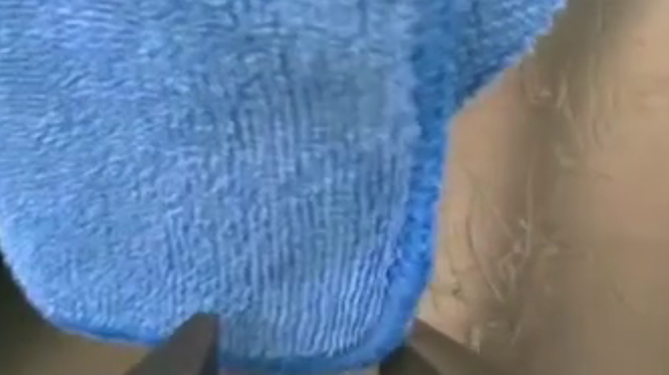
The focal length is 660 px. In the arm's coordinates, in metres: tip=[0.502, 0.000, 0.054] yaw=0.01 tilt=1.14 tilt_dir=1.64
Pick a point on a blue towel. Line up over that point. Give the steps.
Blue towel: pixel (218, 31)
Where the gripper would land: (303, 345)
Offset right in the image ≈ -0.006 m
Offset up in the image ≈ 0.012 m
Image right, in the arm's axes = (cos(yaw), sin(yaw)) = (cos(0.01), sin(0.01)) = (1.000, 0.010)
Image up, in the arm's axes = (-sin(yaw), cos(yaw)) = (-0.010, 1.000)
Move = offset right * image right + offset up * image up = -0.006 * (1.000, 0.010) + 0.012 * (-0.010, 1.000) = (-0.006, 0.012) m
New position = tip + move = (0.502, 0.000) + (-0.006, 0.012) = (0.496, 0.012) m
Distance to move = sqrt((-0.006)^2 + 0.012^2) = 0.013 m
Already lined up (within 0.02 m)? 0.013 < 0.02, so yes
